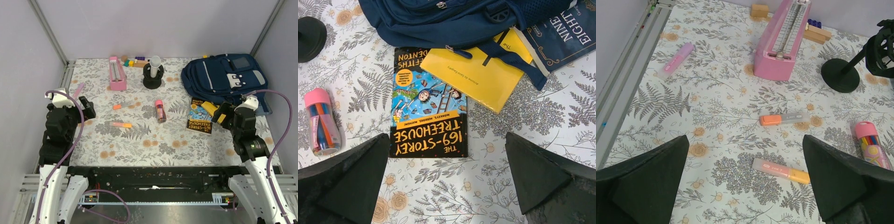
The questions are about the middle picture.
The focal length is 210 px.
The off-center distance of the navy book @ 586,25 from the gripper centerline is 7.9 inches to the right.
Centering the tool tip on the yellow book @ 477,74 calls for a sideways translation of 1.8 inches to the right.
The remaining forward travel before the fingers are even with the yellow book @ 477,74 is 6.6 inches.
